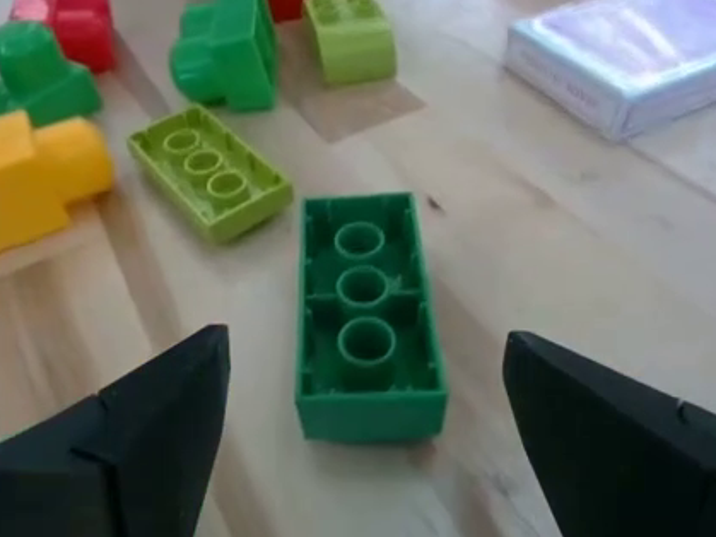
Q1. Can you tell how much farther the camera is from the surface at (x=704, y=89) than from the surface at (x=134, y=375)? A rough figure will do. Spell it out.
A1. one hundred thirty-one millimetres

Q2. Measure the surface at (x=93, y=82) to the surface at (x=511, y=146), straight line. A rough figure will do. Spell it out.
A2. one hundred seventy-five millimetres

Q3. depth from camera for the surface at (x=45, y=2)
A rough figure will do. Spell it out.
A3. two hundred thirty-eight millimetres

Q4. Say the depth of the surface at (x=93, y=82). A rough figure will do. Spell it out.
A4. two hundred twenty-eight millimetres

